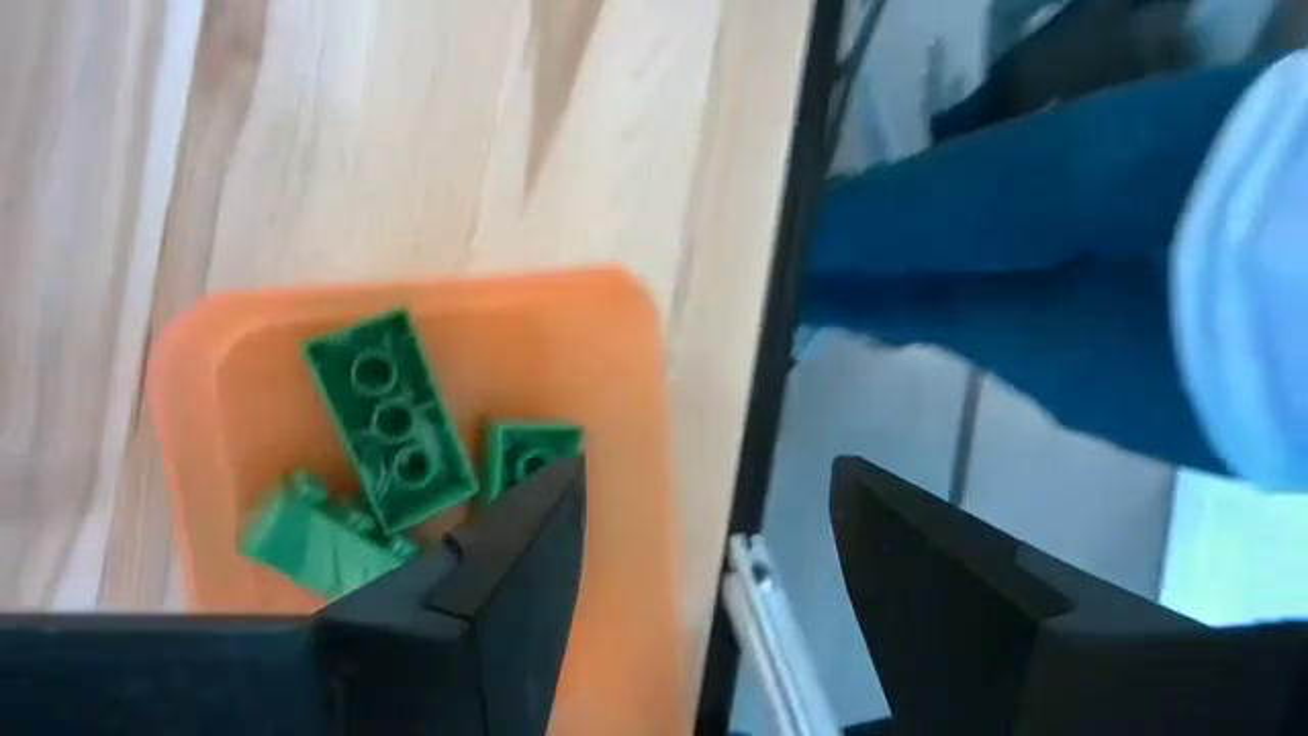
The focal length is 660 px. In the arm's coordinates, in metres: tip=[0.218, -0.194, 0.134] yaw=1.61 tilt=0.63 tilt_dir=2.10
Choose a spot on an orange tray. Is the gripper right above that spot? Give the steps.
Orange tray: at (213, 387)
Going straight down, the gripper lands at: (460, 403)
Offset right in the image ~ -0.075 m
Offset up in the image ~ 0.009 m
Image right, in the arm's axes = (cos(yaw), sin(yaw)) = (cos(1.61), sin(1.61)) = (-0.039, 0.999)
Image up, in the arm's axes = (-sin(yaw), cos(yaw)) = (-0.999, -0.039)
Move = offset right * image right + offset up * image up = -0.075 * (-0.039, 0.999) + 0.009 * (-0.999, -0.039) = (-0.006, -0.075) m
Target = tip + move = (0.218, -0.194) + (-0.006, -0.075) = (0.212, -0.269) m
Distance to move = sqrt((-0.006)**2 + (-0.075)**2) = 0.075 m
Lined up (within 0.02 m)? 0.075 >= 0.02, so no
